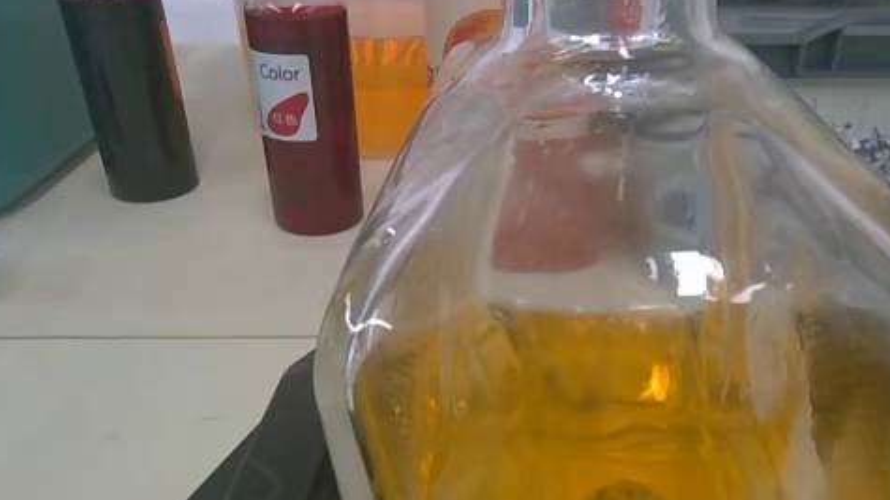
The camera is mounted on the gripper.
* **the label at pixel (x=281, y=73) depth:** 282 millimeters
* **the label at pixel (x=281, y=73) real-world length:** 33 millimeters
